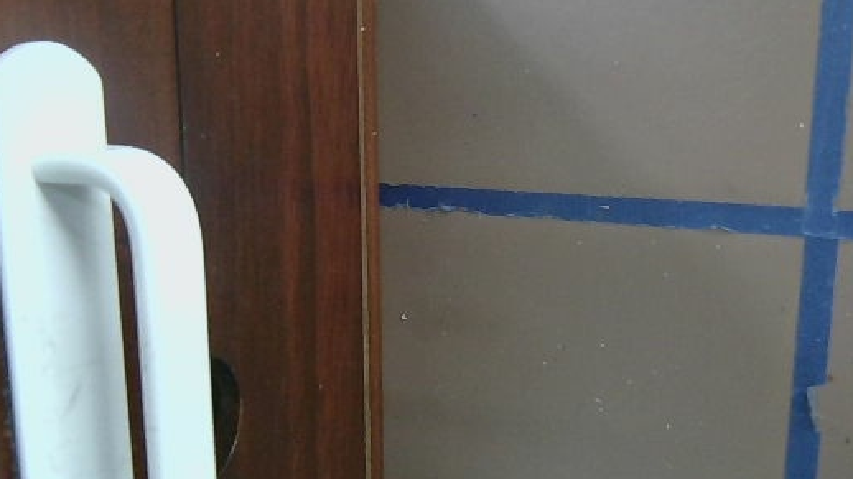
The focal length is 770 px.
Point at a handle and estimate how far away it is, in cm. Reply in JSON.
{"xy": [58, 175], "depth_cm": 15.3}
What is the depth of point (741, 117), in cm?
25.1
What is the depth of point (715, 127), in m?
0.254
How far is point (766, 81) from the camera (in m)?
0.246
